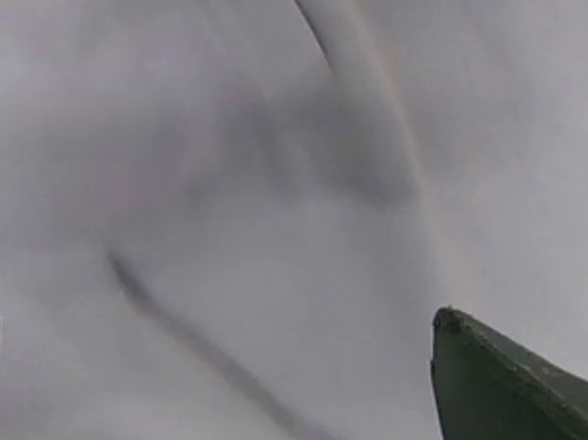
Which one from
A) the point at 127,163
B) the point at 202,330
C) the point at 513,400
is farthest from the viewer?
the point at 202,330

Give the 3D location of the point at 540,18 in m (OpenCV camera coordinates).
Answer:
(0.073, -0.060, 0.233)

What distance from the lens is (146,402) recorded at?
22.5 centimetres

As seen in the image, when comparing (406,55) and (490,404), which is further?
(406,55)

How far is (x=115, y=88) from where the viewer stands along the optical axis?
0.657 ft

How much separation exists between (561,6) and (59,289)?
17.0cm

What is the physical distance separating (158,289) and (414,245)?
0.081 meters

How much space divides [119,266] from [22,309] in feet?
0.096

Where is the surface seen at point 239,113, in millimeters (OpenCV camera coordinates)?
(-15, -30, 213)

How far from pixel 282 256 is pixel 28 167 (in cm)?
7.8

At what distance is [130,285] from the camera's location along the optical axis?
21.6 cm

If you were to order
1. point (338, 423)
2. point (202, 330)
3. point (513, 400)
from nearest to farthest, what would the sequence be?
1. point (513, 400)
2. point (202, 330)
3. point (338, 423)

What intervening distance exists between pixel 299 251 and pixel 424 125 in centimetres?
5.3

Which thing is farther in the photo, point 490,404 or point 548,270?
point 548,270

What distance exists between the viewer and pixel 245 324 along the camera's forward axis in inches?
9.09

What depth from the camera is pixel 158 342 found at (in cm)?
22.3

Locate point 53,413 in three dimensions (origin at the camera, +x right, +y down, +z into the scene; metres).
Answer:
(-0.070, 0.057, 0.216)

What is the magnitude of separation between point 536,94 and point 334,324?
95mm

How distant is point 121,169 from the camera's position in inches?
8.13

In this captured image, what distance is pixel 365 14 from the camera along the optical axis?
8.51 inches

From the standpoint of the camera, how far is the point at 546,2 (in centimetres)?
23.2

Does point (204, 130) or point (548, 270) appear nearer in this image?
point (204, 130)

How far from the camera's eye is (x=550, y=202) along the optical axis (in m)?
0.253
